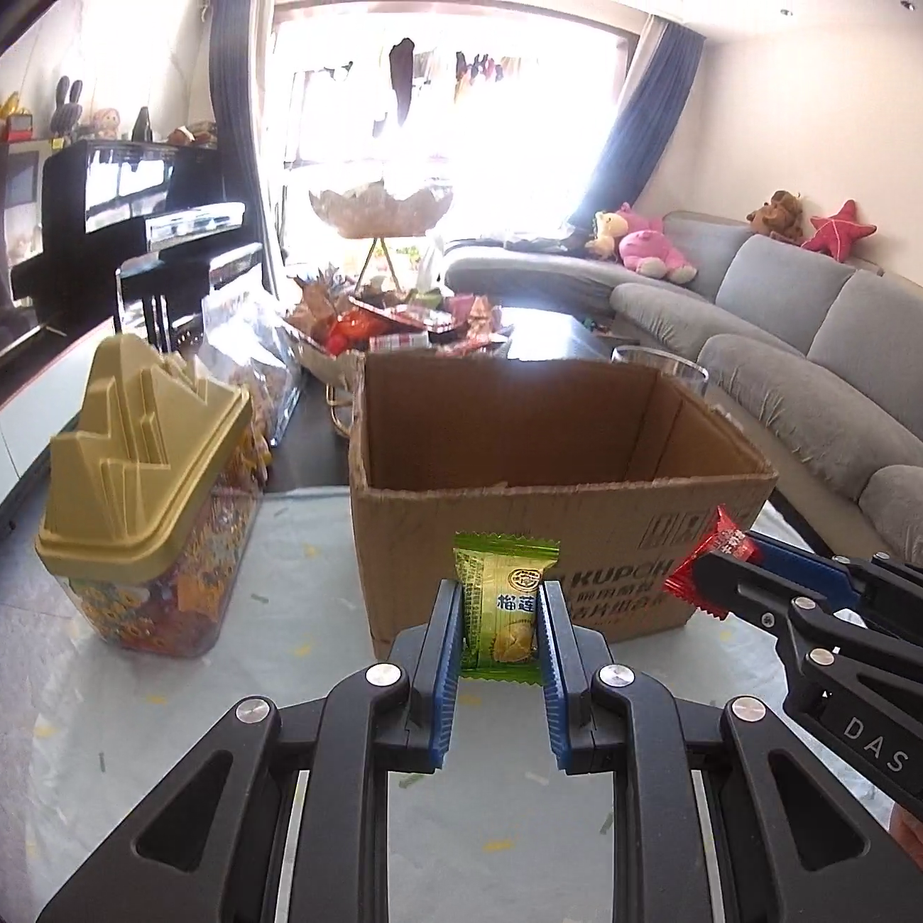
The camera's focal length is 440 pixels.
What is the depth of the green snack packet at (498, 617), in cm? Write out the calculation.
Actual size ≈ 4.1 cm
Endpoints: (492, 679), (507, 535)
Apparent size = √((507 - 492)² + (679 - 535)²) = 145 px
Depth = focal length × actual size / apparent size = 440 × 4.1 / 145 = 12.4 cm
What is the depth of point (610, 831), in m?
0.18
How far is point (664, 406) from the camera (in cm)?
32.0
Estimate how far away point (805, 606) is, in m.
0.11
